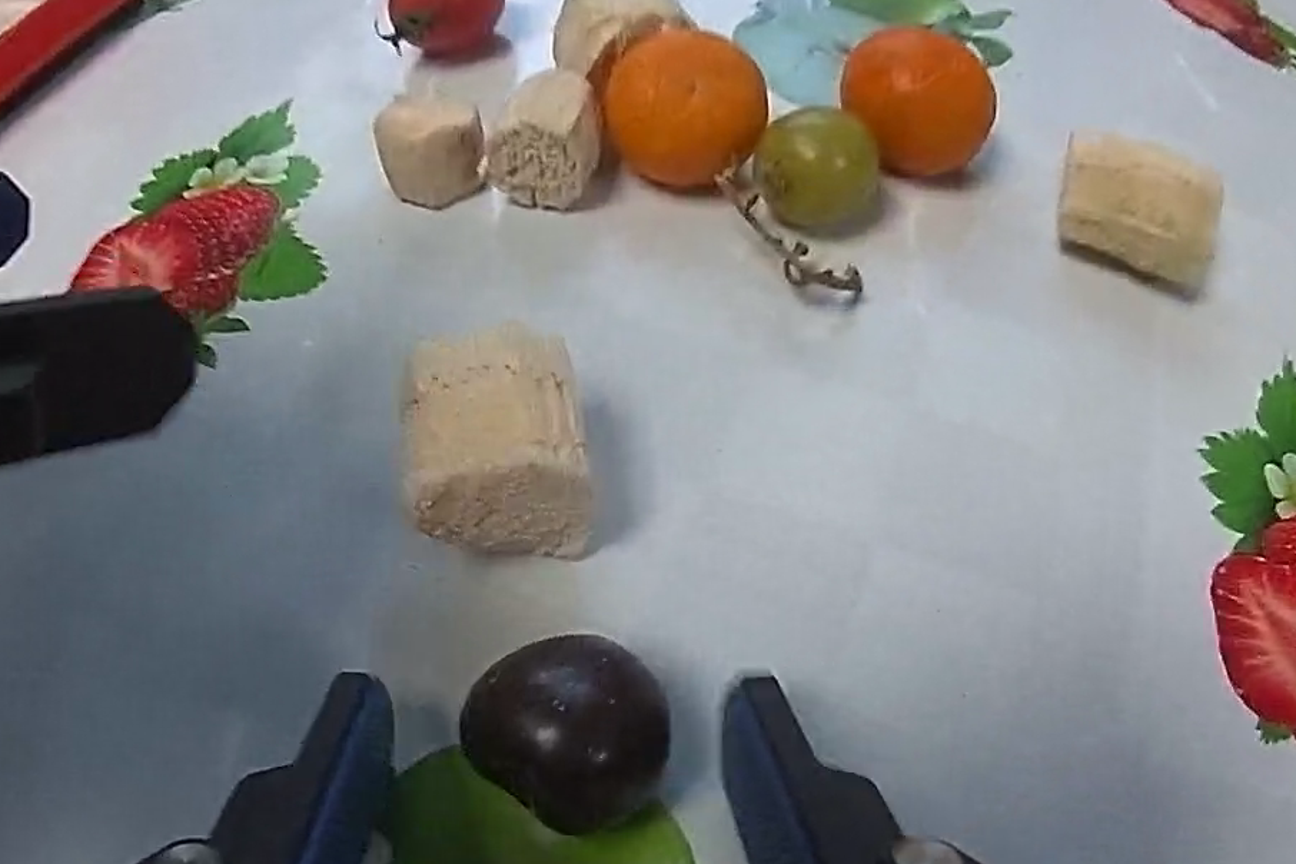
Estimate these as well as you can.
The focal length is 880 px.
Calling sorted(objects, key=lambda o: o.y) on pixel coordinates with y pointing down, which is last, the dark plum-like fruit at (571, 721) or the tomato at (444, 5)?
The dark plum-like fruit
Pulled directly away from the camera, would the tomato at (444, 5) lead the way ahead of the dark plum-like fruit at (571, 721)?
Yes
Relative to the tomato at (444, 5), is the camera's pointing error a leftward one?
No
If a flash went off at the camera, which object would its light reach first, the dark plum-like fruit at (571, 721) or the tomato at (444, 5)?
The dark plum-like fruit
